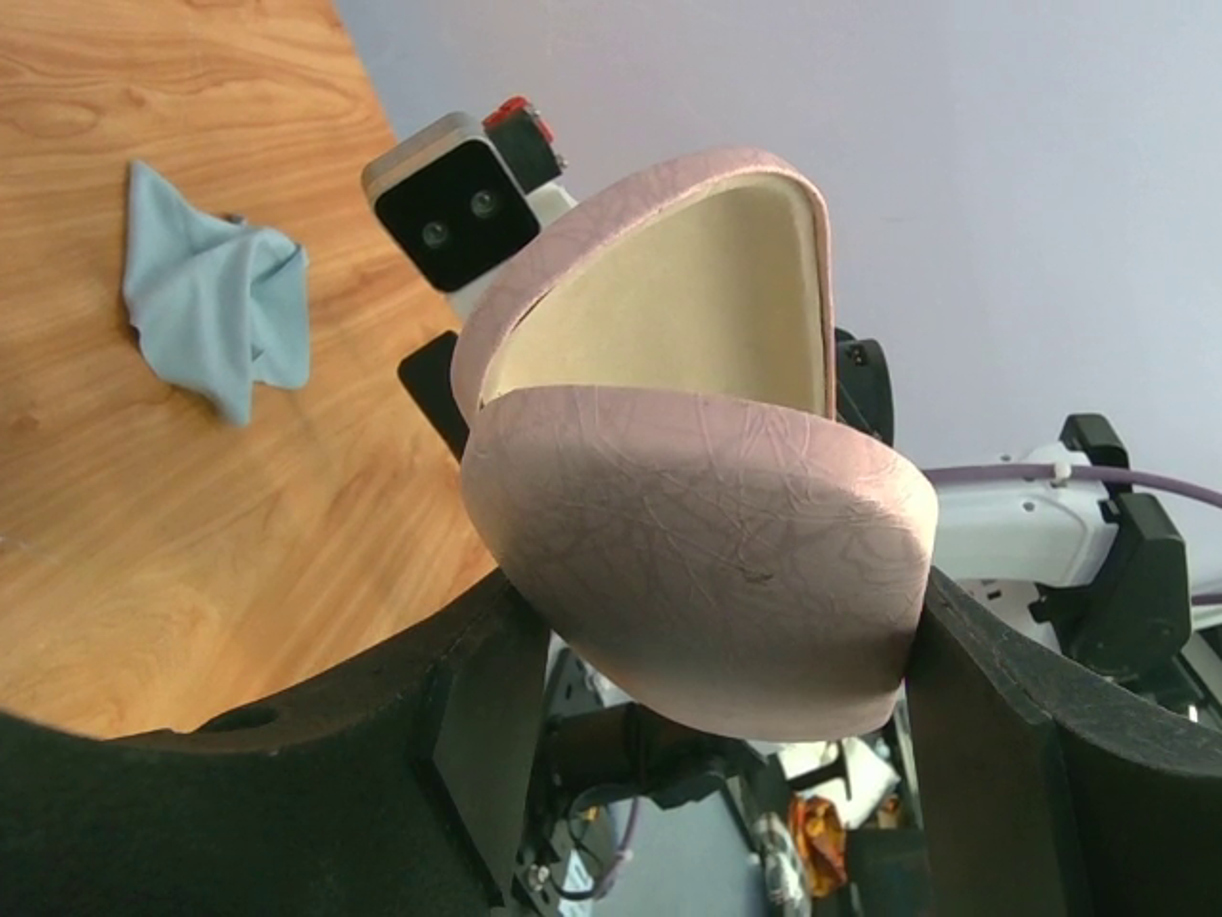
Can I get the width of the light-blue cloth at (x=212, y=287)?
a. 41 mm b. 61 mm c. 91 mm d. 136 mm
c
